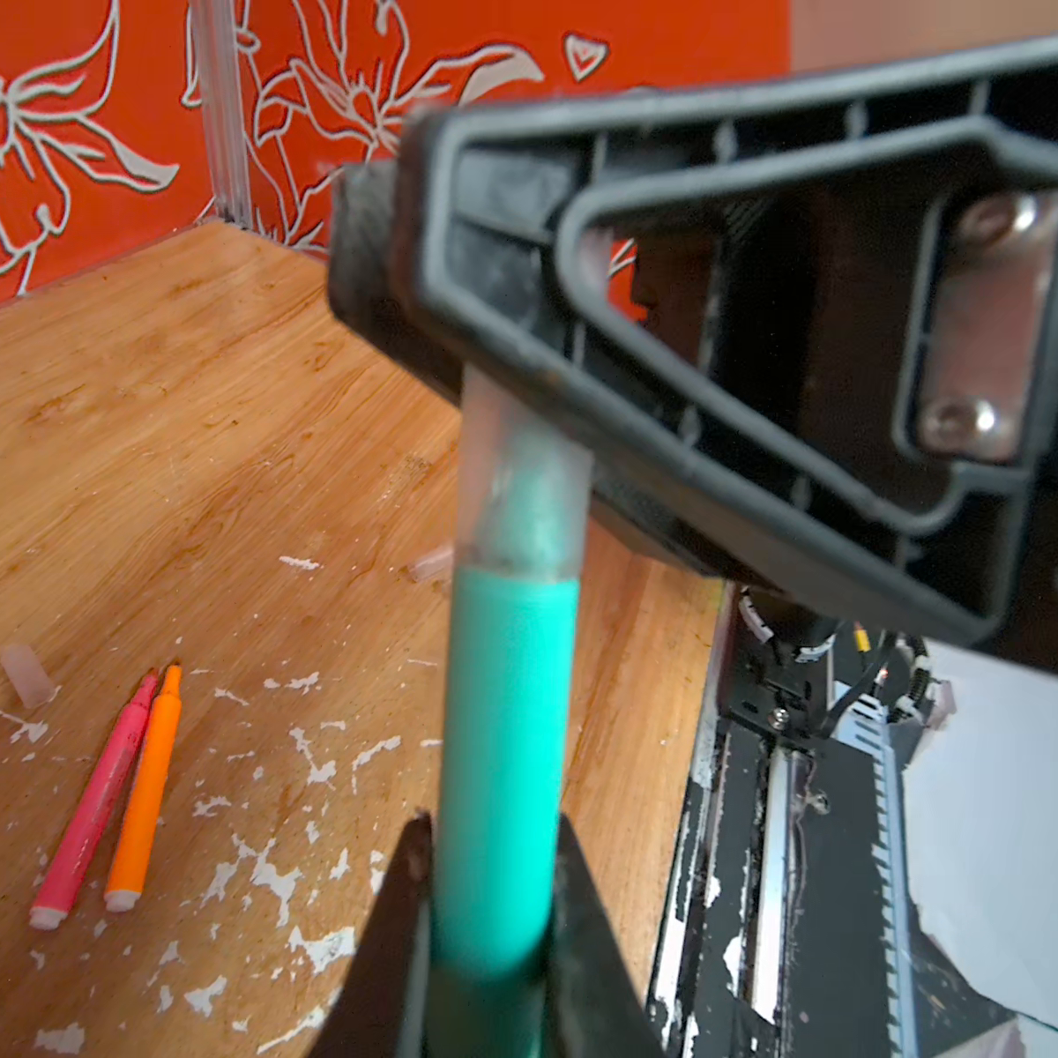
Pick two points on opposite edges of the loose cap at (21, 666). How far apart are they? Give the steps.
True span ≈ 3.9 cm
Edge pixels: (10, 645), (43, 704)
Span in the image = √((43 - 10)² + (704 - 645)²) = 68 px
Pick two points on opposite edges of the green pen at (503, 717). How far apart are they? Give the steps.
True span ≈ 1.5 cm
Edge pixels: (445, 714), (567, 722)
Span in the image = √((567 - 445)² + (722 - 714)²) = 122 px
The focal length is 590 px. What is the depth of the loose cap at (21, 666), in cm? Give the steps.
Depth = focal length · true span / span in the image = 590 · 3.9 / 68 = 33.8 cm
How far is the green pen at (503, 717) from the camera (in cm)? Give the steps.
Depth = focal length · true span / span in the image = 590 · 1.5 / 122 = 7.3 cm
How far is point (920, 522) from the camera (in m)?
0.067
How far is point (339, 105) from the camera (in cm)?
70.3
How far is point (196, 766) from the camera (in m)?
0.330
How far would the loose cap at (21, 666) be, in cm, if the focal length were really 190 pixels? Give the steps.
Depth = focal length · true span / span in the image = 190 · 3.9 / 68 = 10.9 cm
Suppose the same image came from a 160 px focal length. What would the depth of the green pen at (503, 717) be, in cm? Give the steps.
Depth = focal length · true span / span in the image = 160 · 1.5 / 122 = 2.0 cm
